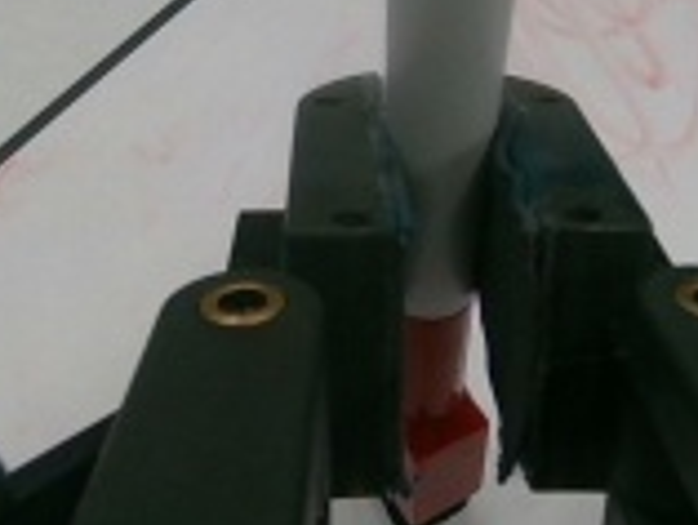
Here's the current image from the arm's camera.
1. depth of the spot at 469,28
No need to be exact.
That's 0.08 m.
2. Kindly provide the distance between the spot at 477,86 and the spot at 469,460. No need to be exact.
Somewhere around 0.05 m.
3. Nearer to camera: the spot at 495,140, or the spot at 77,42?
The spot at 495,140.
